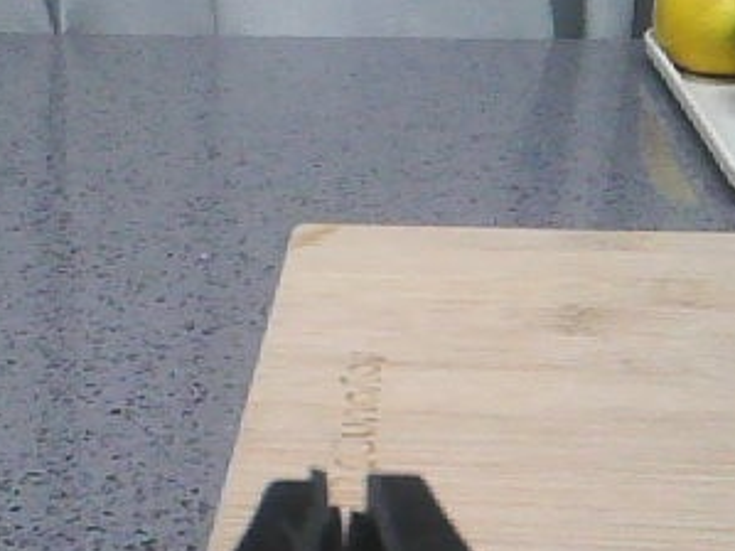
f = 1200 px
The front-to-back separation from point (458,242) back to point (210,200) is 79 mm.
The depth of point (726,55) exceeds that of point (357,254) by 212 mm.
A straight line from point (458,242) to point (40,222) would be 153 mm long.
The camera is separated from point (249,475) by 247 mm.
The distance between the lens and point (689,387) is 282 mm.
In camera coordinates, point (40,222) has a depth of 418 mm.
